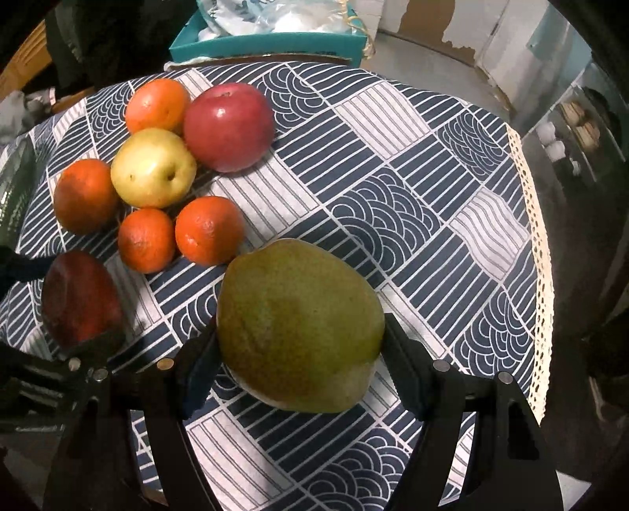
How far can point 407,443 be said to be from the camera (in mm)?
122

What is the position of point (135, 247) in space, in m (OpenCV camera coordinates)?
(-0.108, -0.004, 0.128)

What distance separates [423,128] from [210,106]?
0.194m

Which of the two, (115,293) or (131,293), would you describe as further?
(131,293)

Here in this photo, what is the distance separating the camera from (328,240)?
17.2 centimetres

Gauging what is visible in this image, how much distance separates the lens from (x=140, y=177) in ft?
0.395

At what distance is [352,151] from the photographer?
0.631 ft

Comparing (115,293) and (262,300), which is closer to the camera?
(262,300)

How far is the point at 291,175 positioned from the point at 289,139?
0.121 ft

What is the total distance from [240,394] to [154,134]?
0.181 meters

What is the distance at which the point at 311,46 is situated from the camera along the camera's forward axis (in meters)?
0.296

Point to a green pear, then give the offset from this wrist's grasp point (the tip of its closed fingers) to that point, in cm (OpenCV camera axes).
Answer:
(298, 322), offset (-0.3, -1.5, -5.5)

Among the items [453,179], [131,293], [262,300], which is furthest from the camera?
[453,179]

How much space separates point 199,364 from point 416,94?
28.6 cm

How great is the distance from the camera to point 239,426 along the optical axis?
12.3 centimetres

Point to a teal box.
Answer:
[267, 43]

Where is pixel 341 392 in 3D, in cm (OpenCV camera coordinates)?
(1.4, 5.2, 8.0)

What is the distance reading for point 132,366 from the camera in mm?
132

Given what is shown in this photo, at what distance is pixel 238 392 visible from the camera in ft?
0.442
